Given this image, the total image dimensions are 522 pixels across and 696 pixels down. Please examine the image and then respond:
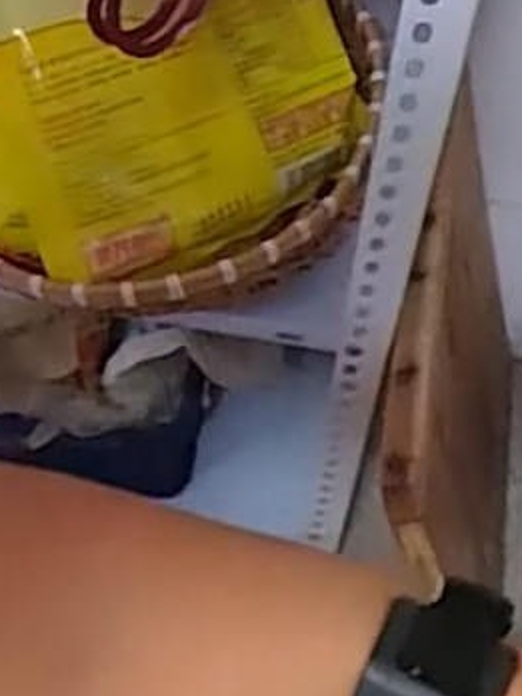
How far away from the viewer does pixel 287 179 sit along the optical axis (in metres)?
0.746

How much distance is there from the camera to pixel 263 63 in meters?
0.727

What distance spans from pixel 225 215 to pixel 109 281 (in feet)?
0.283

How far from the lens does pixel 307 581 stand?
0.329 metres

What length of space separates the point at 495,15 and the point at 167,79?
362 mm

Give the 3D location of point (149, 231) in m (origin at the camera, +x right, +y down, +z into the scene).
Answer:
(-0.070, -0.073, 0.714)

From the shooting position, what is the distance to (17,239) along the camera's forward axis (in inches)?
29.30

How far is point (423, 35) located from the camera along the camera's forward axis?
556 millimetres

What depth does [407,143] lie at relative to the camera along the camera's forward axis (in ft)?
2.038

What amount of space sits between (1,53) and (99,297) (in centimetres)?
15.8

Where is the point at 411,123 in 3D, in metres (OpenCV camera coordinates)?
(0.080, -0.120, 0.610)

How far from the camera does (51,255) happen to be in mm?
710

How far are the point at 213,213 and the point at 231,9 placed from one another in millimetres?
133

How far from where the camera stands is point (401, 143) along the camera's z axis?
0.620 meters

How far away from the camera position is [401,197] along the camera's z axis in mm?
661

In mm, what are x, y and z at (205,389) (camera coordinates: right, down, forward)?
(-51, 35, 1053)

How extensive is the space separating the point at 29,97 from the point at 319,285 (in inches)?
9.09

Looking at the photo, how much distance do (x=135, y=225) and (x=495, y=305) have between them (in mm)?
450
